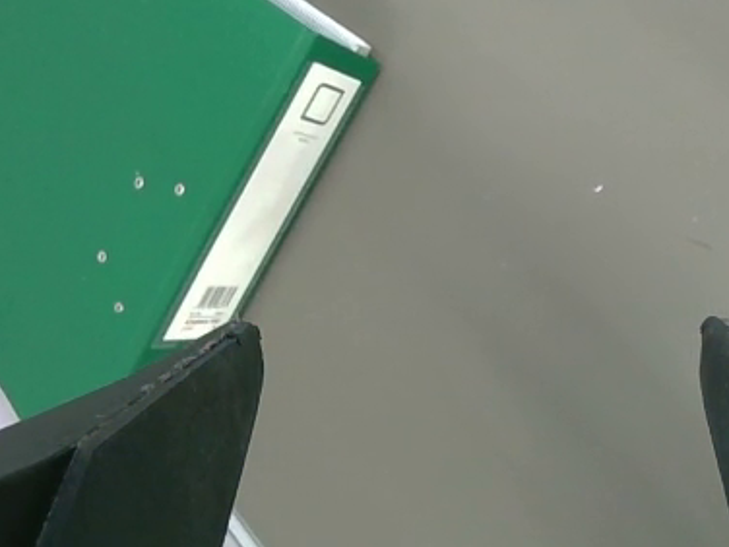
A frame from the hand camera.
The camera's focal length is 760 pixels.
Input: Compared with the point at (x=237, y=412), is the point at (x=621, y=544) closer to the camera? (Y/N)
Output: N
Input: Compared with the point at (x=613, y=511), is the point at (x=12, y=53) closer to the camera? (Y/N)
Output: N
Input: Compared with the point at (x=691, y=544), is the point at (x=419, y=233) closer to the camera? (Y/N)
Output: N
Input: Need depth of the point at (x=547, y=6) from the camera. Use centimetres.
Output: 41.1 centimeters
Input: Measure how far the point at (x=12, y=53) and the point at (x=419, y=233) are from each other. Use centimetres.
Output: 30.8 centimeters
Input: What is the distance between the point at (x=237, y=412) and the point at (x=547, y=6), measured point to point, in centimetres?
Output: 34.4 centimeters
